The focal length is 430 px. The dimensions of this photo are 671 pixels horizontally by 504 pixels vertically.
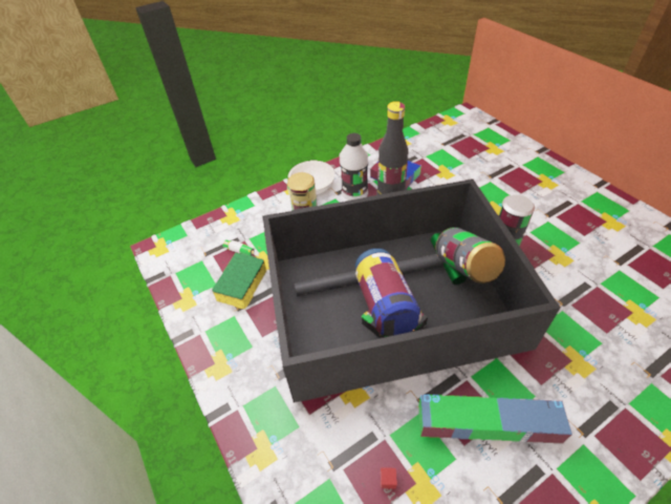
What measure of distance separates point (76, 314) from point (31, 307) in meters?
0.206

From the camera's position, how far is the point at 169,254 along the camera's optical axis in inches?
34.56

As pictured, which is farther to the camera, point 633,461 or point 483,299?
point 483,299

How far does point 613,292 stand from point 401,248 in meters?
0.385

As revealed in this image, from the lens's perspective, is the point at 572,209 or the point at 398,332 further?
the point at 572,209

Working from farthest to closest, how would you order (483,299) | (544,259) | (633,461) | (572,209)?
(572,209), (544,259), (483,299), (633,461)

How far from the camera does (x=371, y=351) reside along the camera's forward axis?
1.931 feet

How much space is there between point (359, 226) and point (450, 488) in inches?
17.92

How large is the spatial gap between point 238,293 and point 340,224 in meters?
0.225

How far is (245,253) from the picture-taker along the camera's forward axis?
33.69 inches

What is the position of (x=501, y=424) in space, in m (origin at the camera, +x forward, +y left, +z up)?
(0.585, -0.226, -0.235)

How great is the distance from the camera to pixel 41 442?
785 millimetres

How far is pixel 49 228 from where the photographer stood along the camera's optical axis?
2.073 m

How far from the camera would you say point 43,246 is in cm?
199.4

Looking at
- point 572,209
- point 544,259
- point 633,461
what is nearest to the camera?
point 633,461

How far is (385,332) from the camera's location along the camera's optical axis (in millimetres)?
658

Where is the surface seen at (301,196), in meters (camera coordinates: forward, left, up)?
(0.805, 0.064, 0.103)

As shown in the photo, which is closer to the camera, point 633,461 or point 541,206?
point 633,461

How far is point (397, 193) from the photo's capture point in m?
0.788

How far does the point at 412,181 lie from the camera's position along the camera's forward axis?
98.7 centimetres

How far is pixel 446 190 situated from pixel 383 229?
0.139 metres

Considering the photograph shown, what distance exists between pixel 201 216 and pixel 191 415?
80.6 cm

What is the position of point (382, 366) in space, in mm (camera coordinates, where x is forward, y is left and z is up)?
(630, -68, -169)
